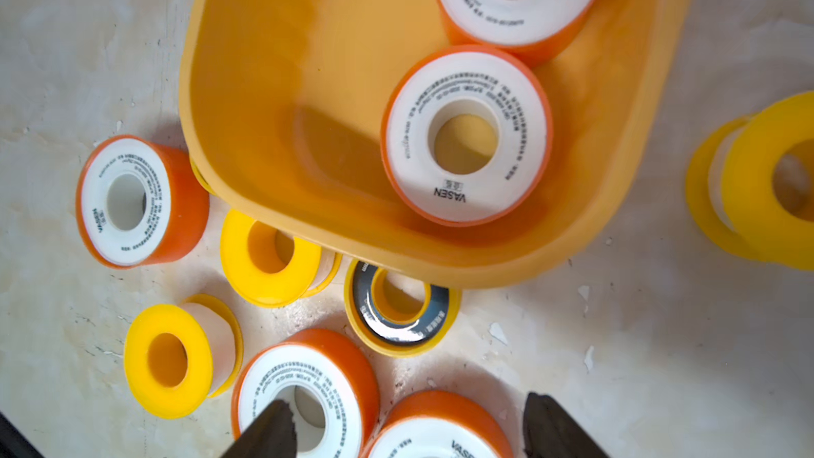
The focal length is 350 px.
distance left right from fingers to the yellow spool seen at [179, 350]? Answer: 0.13 meters to the left
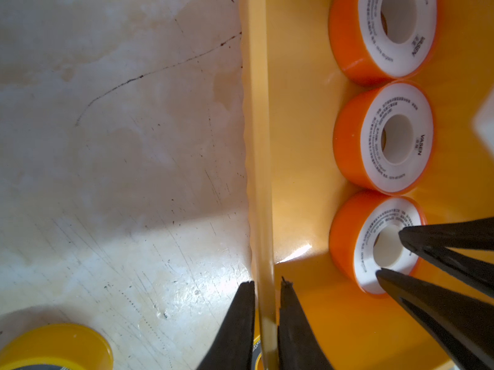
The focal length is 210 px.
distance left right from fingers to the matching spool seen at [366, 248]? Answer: 0.07 meters to the right
